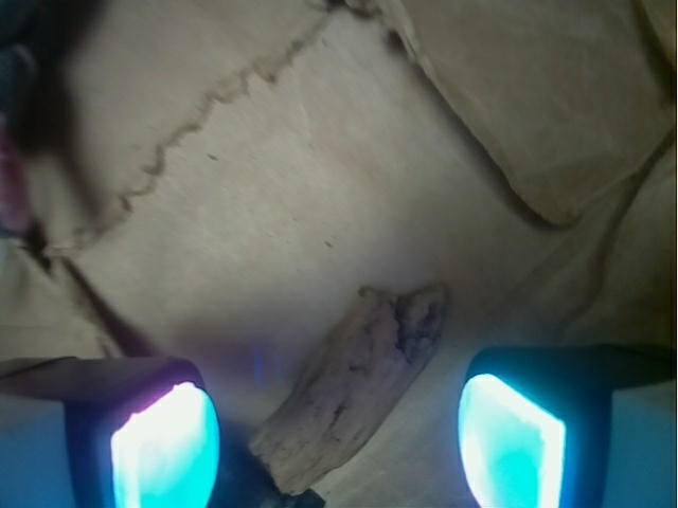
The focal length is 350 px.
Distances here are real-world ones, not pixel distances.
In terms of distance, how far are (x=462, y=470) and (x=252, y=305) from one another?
76 mm

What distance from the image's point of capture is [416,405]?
94mm

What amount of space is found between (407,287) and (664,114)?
0.268 feet

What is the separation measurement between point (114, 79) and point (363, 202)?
74 millimetres

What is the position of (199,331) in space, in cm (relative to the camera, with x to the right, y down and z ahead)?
(-3.4, 2.0, 9.6)

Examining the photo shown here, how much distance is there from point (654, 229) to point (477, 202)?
0.042 metres

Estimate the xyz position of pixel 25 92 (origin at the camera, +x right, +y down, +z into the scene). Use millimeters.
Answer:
(-75, -42, 80)

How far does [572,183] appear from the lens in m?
0.081

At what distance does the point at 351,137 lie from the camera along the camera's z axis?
88 millimetres

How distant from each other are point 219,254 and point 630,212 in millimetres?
103

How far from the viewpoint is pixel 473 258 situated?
0.090 metres

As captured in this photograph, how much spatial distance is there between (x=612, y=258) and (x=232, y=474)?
117 millimetres

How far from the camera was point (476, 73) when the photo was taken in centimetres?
7.9

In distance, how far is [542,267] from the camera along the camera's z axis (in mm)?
89

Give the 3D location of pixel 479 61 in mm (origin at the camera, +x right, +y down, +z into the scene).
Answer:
(37, -46, 79)

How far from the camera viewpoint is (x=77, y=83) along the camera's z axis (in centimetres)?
9.0

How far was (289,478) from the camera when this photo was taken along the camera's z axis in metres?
0.098

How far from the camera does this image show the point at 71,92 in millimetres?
90
